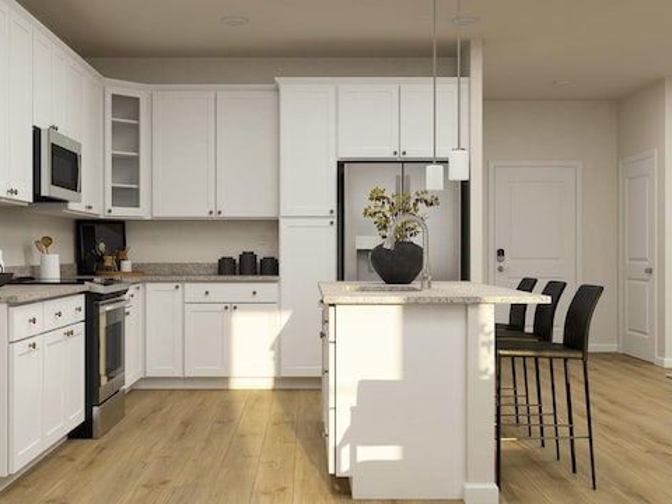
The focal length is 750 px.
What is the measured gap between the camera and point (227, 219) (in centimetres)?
627

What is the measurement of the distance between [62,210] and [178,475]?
6.97 feet

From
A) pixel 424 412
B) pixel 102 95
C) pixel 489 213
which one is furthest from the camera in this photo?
pixel 489 213

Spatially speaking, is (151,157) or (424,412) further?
(151,157)

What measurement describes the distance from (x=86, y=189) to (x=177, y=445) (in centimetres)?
216

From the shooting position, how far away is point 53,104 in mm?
4683

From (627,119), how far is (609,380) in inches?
122

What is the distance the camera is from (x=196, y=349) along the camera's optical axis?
5933 millimetres

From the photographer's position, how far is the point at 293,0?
5.06 meters

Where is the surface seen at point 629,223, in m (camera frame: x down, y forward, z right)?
(-0.31, 8.13, 3.12)

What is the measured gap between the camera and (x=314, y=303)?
19.6ft

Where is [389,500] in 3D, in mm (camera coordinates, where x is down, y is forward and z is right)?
(1093, 3309, 236)

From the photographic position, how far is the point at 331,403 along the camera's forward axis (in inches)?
133

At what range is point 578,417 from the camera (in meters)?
4.96

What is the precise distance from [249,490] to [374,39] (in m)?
3.87

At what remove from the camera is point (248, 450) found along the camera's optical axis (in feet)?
13.6

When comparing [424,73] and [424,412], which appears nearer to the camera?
[424,412]

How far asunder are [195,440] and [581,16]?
398 centimetres

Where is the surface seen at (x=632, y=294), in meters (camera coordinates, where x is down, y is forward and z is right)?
(0.45, 8.05, 3.12)

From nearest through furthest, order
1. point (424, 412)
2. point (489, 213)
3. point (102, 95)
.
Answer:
point (424, 412) < point (102, 95) < point (489, 213)

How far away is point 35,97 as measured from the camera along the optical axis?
4340 mm

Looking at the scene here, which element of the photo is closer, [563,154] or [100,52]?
[100,52]

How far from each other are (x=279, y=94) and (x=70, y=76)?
5.59 ft
